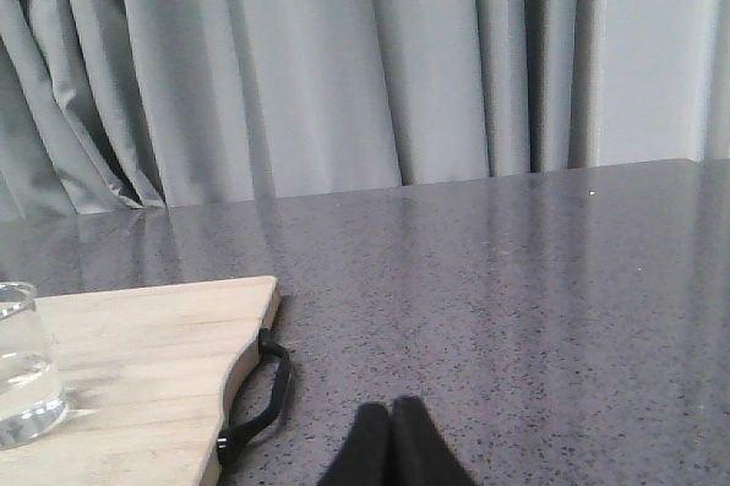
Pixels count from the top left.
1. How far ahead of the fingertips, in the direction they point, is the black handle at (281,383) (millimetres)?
172 millimetres.
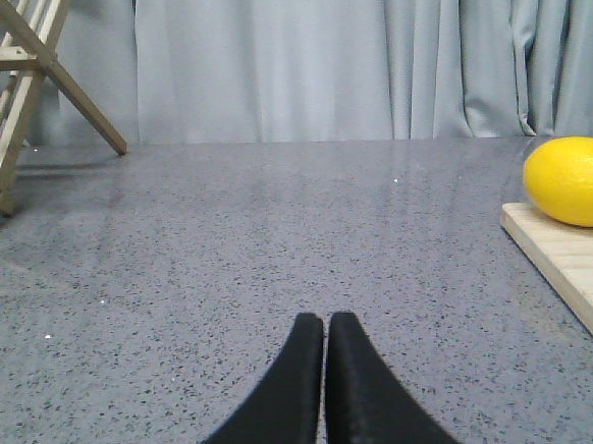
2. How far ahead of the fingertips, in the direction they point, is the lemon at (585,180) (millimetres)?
228 millimetres.
